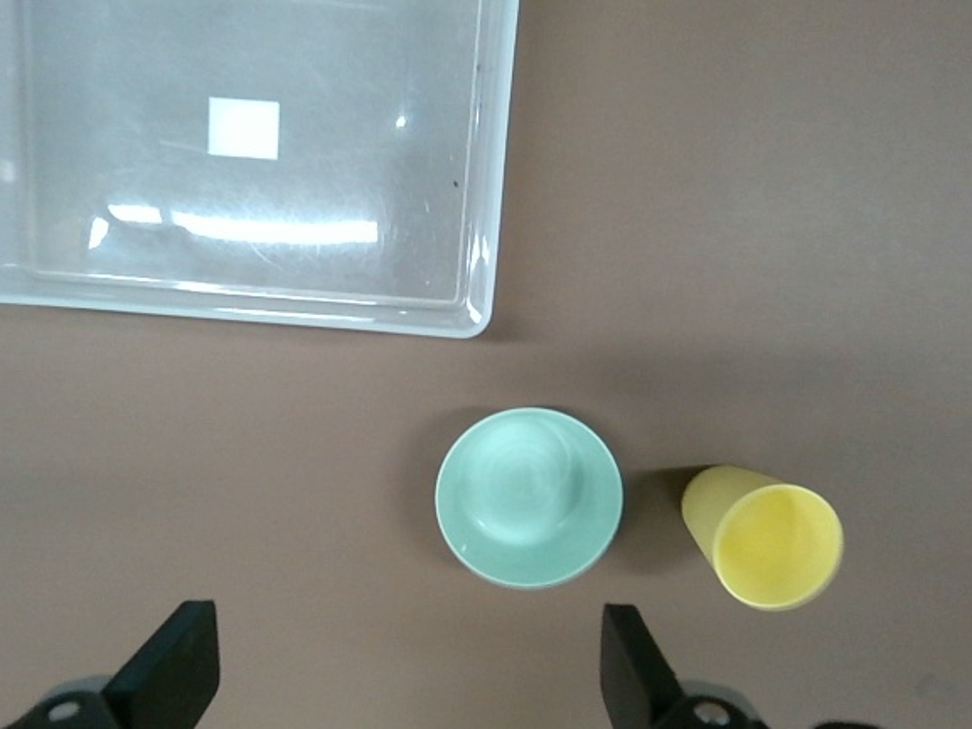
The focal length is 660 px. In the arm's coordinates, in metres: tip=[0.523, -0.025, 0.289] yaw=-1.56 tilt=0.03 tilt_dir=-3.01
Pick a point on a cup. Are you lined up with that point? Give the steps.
Cup: at (769, 532)
Going straight down, the gripper lands at: (434, 435)
Gap right in the image ≈ 0.217 m
Gap up in the image ≈ -0.062 m
Image right, in the arm's axes = (cos(yaw), sin(yaw)) = (cos(-1.56), sin(-1.56)) = (0.011, -1.000)
Image up, in the arm's axes = (-sin(yaw), cos(yaw)) = (1.000, 0.011)
Move = gap right * image right + gap up * image up = 0.217 * (0.011, -1.000) + (-0.062) * (1.000, 0.011) = (-0.060, -0.218) m
New position = tip + move = (0.523, -0.025) + (-0.060, -0.218) = (0.463, -0.243) m
Length of the move = sqrt((-0.060)^2 + (-0.218)^2) = 0.226 m
Lined up (within 0.02 m)? 0.226 >= 0.02, so no
